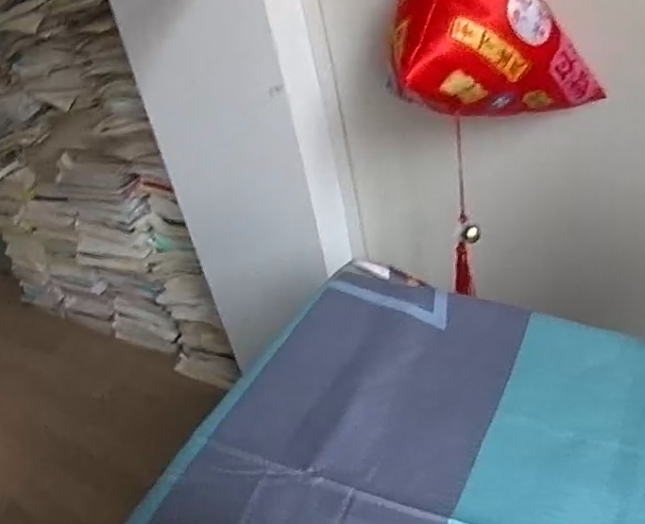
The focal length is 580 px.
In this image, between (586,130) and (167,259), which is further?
(167,259)

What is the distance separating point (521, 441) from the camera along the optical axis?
12.66 inches

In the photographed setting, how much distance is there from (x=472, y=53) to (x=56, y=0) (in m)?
0.72

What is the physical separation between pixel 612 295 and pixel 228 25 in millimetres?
501

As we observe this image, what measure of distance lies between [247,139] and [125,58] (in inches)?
11.59

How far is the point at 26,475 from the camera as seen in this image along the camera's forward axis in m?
1.05

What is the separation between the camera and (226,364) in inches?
44.86

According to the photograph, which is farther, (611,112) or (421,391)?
(611,112)

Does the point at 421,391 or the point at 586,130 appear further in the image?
the point at 586,130

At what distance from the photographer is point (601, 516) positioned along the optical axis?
0.27m

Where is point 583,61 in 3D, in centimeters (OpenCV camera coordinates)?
(22.1, -19.0, 45.8)

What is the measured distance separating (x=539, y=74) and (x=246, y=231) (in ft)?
1.46

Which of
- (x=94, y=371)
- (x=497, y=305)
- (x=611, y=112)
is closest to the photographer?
(x=497, y=305)

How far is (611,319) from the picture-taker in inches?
23.67

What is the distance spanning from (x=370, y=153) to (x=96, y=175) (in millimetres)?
605

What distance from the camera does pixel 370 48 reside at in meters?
0.59

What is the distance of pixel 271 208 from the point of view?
72.3 cm

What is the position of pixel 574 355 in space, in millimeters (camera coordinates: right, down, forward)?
(174, 57, 374)

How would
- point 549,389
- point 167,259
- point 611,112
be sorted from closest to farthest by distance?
point 549,389 < point 611,112 < point 167,259

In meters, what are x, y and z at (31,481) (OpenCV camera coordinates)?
(-0.607, 0.419, 1.032)

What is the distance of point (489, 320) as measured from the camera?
1.372 ft

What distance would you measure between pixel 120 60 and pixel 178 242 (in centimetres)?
35.6

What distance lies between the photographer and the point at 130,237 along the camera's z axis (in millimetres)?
1098
